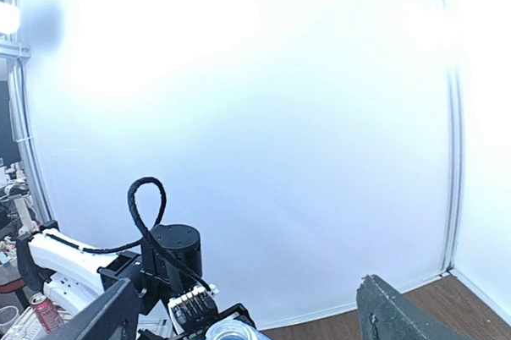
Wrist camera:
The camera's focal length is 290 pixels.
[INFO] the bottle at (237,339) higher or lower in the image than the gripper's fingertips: Lower
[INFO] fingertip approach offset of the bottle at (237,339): 23 mm
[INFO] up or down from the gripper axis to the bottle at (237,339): Down
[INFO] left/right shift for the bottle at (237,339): Left by 6 mm
